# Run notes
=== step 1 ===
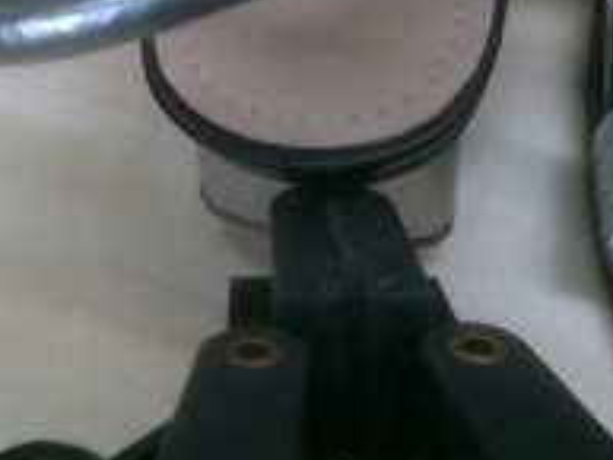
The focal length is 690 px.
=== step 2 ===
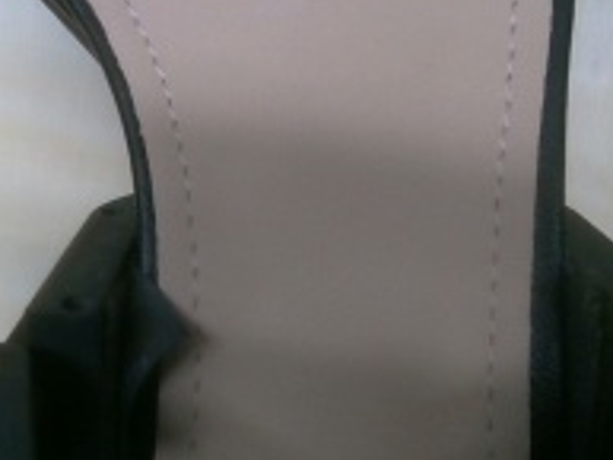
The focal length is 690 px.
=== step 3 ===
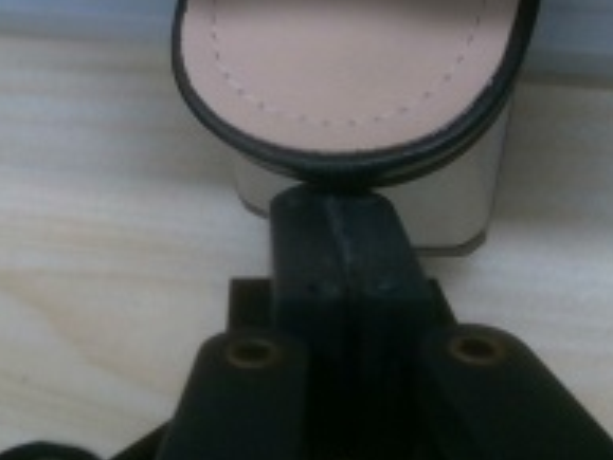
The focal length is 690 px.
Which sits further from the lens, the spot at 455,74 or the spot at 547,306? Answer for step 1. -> The spot at 547,306
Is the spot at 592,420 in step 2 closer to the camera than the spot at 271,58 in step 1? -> Yep
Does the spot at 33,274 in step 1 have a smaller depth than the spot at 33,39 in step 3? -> Yep
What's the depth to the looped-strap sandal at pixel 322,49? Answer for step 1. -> Approx. 0.094 m
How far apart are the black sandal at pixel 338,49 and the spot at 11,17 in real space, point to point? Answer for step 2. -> Approx. 0.110 m
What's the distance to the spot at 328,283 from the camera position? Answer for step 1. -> Approx. 0.081 m
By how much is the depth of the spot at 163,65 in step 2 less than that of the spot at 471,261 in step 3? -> 0.087 m
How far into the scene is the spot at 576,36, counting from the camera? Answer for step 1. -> Approx. 0.157 m
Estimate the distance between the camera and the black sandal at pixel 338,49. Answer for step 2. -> Approx. 0.069 m
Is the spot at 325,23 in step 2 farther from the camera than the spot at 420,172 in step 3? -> Nope
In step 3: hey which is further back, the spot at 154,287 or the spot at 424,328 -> The spot at 154,287
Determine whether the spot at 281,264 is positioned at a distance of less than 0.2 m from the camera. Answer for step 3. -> Yep
